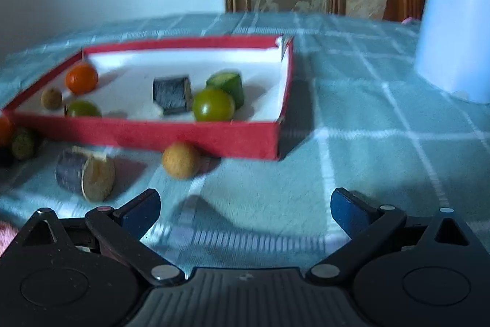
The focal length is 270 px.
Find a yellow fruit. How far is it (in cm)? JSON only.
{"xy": [181, 160], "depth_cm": 17.6}
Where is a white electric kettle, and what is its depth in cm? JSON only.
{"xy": [467, 11], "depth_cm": 22.5}
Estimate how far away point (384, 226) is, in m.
0.075
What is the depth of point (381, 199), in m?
0.161
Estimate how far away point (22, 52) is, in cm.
57.5
